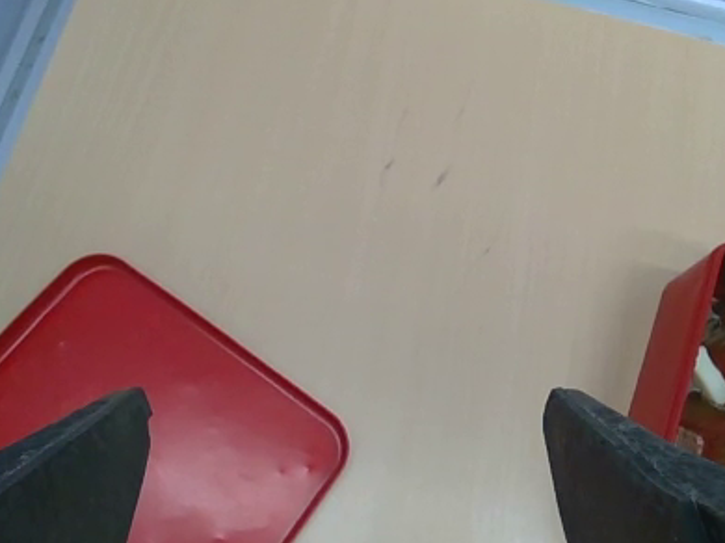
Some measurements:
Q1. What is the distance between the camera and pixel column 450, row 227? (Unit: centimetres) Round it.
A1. 44 centimetres

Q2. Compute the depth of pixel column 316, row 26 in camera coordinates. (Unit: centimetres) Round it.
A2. 49 centimetres

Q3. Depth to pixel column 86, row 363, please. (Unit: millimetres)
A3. 391 millimetres

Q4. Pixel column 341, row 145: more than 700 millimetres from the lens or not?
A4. no

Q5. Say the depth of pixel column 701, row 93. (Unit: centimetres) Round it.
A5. 50 centimetres

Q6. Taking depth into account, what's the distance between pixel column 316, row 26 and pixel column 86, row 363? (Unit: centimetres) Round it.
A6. 26 centimetres

